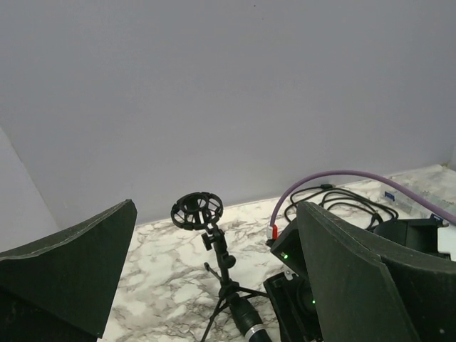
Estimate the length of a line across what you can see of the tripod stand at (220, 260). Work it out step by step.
True span: about 24.1 cm
Endpoints: (204, 193), (236, 326)
Span in pixels = sqrt((236 - 204)^2 + (326 - 193)^2) = 137 px
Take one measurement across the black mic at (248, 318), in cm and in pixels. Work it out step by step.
True span: about 4.3 cm
Endpoints: (236, 325), (258, 314)
Span in pixels = sqrt((258 - 236)^2 + (325 - 314)^2) = 25 px
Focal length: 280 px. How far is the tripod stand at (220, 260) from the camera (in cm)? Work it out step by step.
Depth = focal length * true span / span in pixels = 280 * 24.1 / 137 = 49.3 cm
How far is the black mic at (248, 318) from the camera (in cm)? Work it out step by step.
Depth = focal length * true span / span in pixels = 280 * 4.3 / 25 = 48.2 cm
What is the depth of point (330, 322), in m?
0.10
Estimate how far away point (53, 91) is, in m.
0.58
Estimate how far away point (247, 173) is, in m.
0.77
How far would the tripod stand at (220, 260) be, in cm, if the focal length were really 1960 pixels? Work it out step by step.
Depth = focal length * true span / span in pixels = 1960 * 24.1 / 137 = 344.8 cm
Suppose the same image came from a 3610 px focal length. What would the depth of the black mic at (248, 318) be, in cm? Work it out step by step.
Depth = focal length * true span / span in pixels = 3610 * 4.3 / 25 = 620.9 cm
